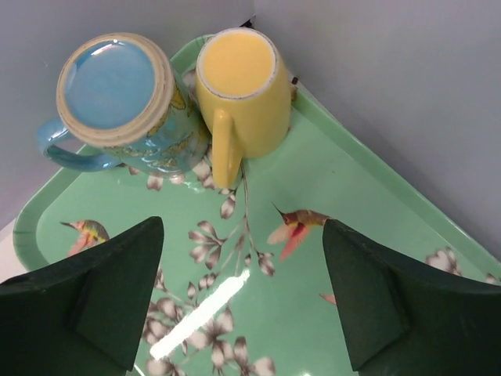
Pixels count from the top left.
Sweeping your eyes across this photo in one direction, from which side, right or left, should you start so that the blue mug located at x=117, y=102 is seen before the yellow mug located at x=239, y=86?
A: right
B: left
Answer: B
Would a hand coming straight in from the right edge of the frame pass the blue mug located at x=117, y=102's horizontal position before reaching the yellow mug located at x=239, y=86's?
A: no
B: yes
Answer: A
